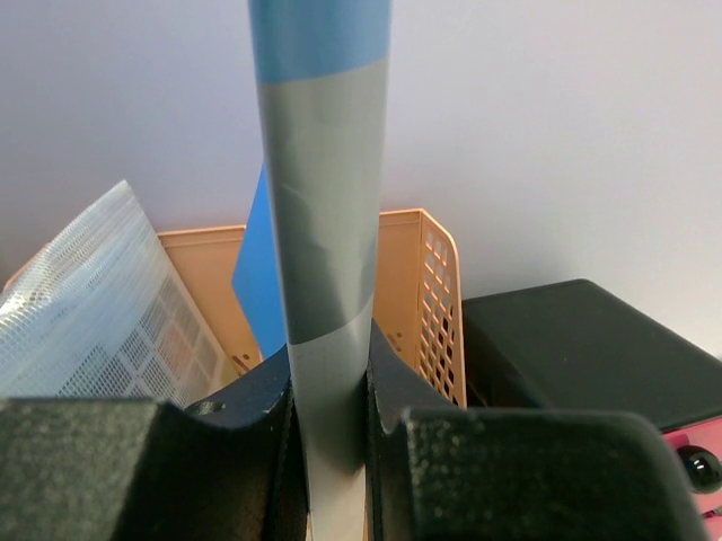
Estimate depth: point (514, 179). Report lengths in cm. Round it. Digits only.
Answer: 43
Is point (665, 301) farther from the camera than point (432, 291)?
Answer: yes
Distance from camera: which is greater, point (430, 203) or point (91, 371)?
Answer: point (430, 203)
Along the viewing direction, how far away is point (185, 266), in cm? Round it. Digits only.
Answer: 39
